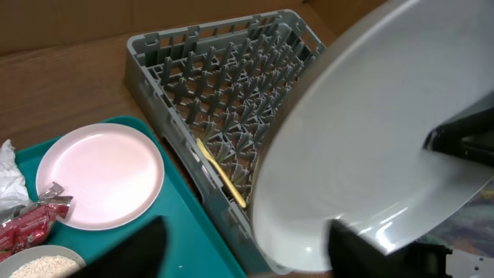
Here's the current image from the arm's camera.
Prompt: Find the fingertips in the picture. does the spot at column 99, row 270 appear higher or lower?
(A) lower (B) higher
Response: A

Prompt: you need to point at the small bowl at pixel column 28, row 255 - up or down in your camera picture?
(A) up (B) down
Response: B

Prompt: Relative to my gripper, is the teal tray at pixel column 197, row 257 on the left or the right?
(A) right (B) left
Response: B

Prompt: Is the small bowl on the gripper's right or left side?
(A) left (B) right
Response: A

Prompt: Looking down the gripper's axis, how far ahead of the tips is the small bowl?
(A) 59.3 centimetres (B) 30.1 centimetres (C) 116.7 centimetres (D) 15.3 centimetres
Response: D

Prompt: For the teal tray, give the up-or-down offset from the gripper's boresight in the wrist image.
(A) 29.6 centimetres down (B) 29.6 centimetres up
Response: A

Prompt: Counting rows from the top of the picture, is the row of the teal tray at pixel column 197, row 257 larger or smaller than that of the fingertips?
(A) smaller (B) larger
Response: B

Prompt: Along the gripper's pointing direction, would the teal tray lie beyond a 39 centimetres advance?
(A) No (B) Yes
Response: A

